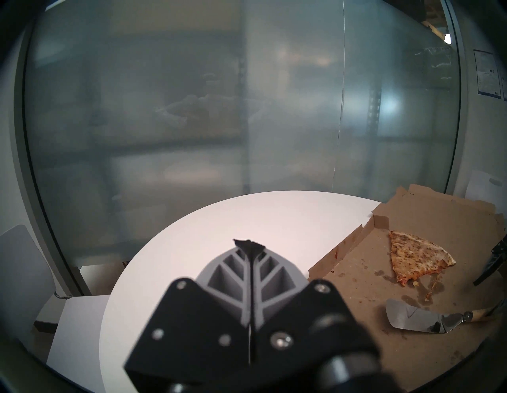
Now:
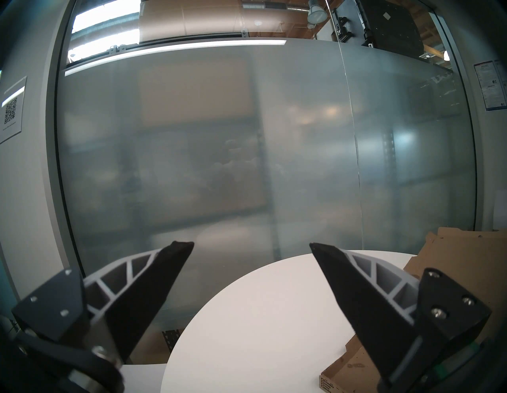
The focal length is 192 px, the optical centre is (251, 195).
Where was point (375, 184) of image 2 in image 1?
[353, 138]
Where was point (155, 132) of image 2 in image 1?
[124, 42]
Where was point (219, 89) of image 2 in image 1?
[204, 2]
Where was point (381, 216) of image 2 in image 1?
[352, 171]
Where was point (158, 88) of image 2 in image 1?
out of view
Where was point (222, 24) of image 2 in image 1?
out of view
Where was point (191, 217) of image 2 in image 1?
[155, 142]
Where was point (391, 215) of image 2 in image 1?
[362, 172]
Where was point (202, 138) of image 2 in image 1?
[176, 52]
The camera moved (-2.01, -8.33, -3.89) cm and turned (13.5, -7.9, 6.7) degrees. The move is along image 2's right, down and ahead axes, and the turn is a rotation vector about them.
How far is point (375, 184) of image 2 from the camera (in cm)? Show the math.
In image 1: (353, 138)
Lens distortion: too large to triangulate
Depth: about 97.0 cm
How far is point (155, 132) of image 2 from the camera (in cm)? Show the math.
In image 1: (124, 42)
Lens distortion: too large to triangulate
Depth: about 76.8 cm
